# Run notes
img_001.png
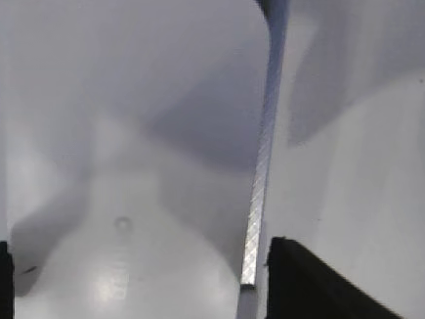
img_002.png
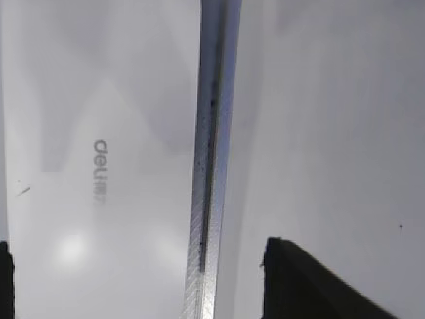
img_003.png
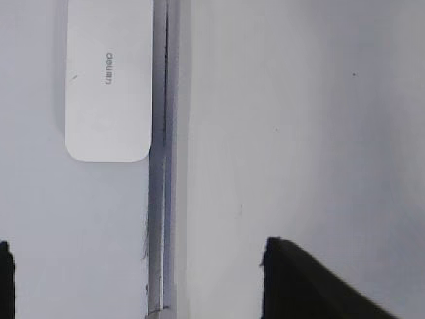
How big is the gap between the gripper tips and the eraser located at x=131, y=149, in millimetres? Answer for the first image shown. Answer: about 31 millimetres
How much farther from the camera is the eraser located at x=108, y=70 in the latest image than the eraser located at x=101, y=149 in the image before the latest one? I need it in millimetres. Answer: 179 millimetres
